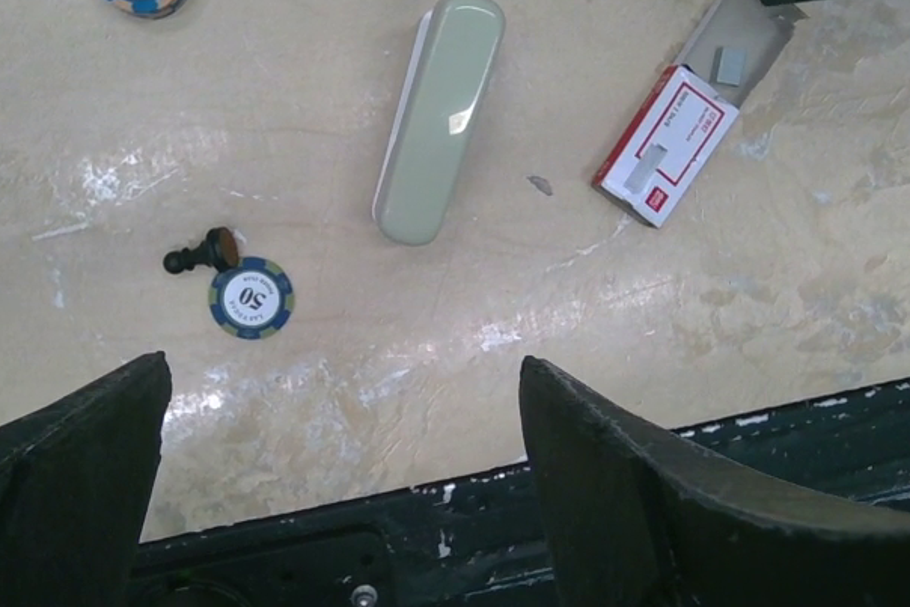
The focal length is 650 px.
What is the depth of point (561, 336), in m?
0.329
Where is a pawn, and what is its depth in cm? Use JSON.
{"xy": [216, 253], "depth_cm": 28.7}
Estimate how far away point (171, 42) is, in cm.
29.0
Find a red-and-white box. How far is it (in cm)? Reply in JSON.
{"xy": [681, 122], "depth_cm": 30.6}
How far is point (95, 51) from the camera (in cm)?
28.8
